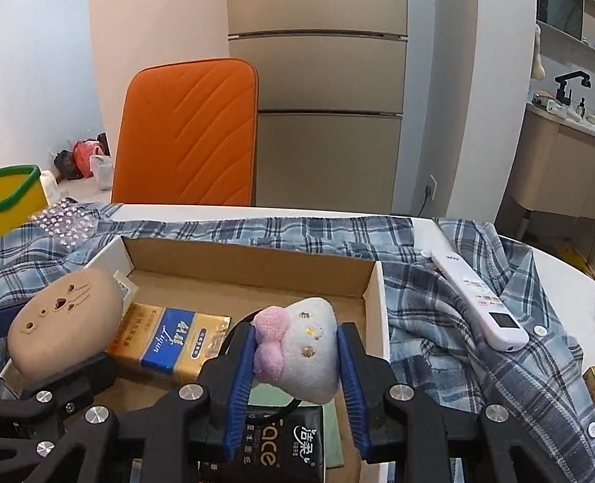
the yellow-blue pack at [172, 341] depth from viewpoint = 202 mm
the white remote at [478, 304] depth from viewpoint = 218 mm
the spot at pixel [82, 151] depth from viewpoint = 2233 mm
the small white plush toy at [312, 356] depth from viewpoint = 110 mm
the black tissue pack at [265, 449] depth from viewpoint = 135 mm
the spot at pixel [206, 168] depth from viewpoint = 551 mm
